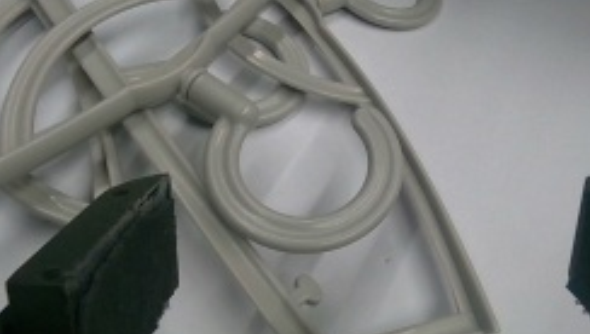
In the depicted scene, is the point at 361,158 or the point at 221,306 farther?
the point at 361,158

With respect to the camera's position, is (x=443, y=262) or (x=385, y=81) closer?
(x=443, y=262)

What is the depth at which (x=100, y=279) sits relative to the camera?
0.072 meters

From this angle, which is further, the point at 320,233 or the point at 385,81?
the point at 385,81

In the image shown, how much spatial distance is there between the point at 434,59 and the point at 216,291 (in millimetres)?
156

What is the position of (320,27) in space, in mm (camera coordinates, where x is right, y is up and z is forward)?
(12, 65, 245)

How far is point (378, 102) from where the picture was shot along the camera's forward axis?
0.751 feet

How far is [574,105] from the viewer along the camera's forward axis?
0.252 metres

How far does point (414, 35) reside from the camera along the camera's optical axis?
264mm

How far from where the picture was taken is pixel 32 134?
195mm

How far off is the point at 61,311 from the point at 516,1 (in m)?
0.296

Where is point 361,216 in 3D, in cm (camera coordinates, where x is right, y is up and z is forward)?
(2.5, -1.8, 19.3)

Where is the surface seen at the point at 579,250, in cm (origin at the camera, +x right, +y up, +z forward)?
(5.1, -1.5, 9.1)

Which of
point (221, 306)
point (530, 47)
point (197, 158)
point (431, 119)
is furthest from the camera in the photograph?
point (530, 47)

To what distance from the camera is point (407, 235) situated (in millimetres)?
200

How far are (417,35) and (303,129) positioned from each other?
0.292ft

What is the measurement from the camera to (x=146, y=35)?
239mm

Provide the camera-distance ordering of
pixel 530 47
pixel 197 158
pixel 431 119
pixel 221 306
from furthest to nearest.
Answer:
1. pixel 530 47
2. pixel 431 119
3. pixel 197 158
4. pixel 221 306

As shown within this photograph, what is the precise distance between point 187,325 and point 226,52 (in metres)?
0.123

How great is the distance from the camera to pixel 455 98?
0.244 m

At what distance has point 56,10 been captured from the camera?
0.723ft

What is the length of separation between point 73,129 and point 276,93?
0.082 m
